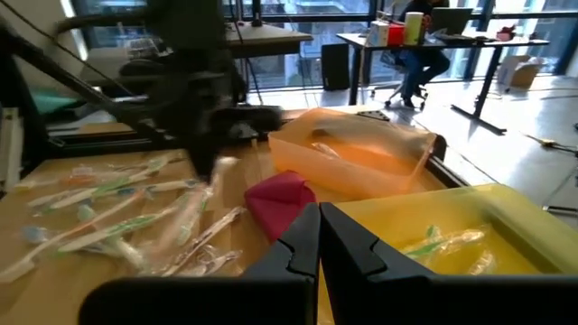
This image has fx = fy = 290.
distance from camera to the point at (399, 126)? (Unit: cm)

57.7 cm.

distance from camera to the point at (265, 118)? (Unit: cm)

30.9 cm.

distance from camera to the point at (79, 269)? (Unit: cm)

34.1 cm.

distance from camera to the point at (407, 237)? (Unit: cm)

38.3 cm.

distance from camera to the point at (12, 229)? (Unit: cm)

39.8 cm.

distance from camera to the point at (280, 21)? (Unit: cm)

344.7 cm.

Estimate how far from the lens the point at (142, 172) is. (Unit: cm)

50.9 cm.

